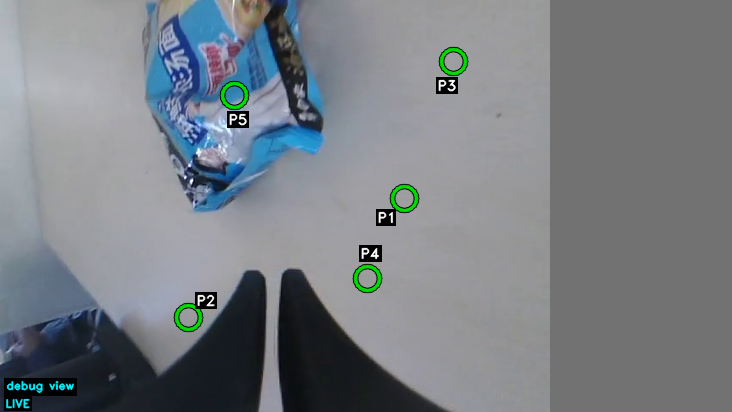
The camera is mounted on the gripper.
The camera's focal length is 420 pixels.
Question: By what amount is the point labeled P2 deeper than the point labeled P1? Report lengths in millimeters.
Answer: Around 180 millimeters.

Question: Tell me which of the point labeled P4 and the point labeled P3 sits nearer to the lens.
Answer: The point labeled P3.

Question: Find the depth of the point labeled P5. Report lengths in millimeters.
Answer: Around 203 millimeters.

